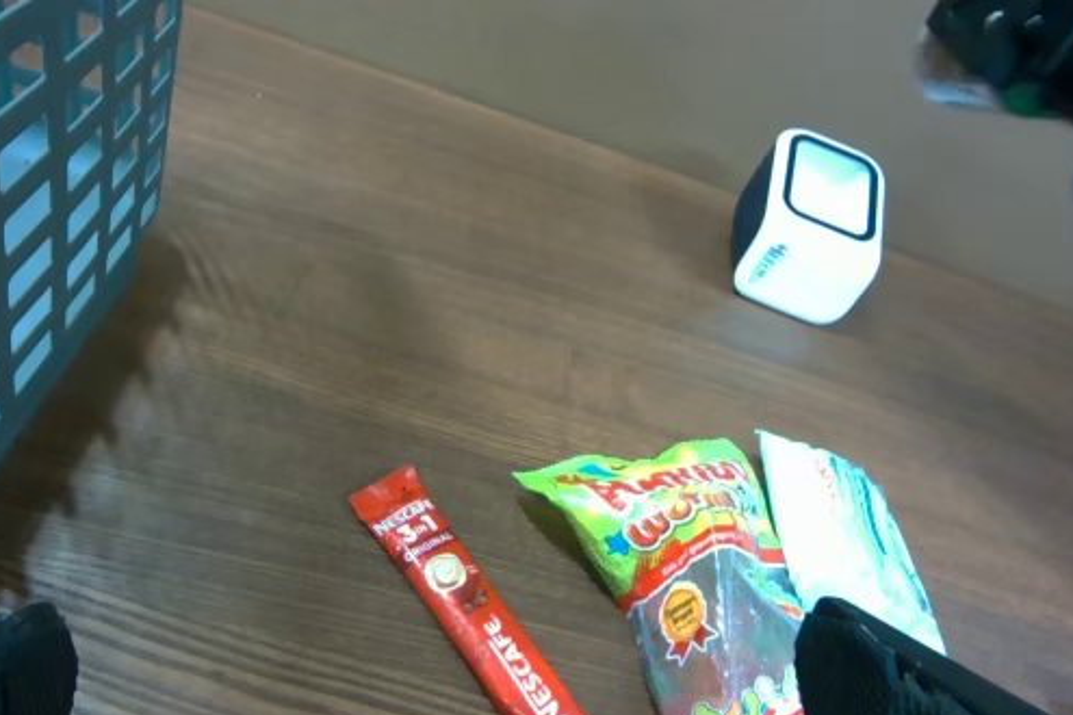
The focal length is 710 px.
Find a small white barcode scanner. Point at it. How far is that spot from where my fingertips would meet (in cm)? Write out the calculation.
Where the fingertips would meet: at (432, 640), depth ~ 9.5 cm
Small white barcode scanner: at (813, 228), depth ~ 48.6 cm
Forward = object depth - fingertip depth = 48.6 - 9.5 = 39.1 cm
Right of the fingertips ~ 26.1 cm
Down from the fingertips ~ -14.7 cm
Distance = sqrt(forward**2 + right**2 + down**2) = sqrt(39.1**2 + 26.1**2 + (-14.7)**2) = 49.3 cm
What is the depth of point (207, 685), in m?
0.25
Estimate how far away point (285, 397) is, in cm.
34.8
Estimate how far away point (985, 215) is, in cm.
61.9
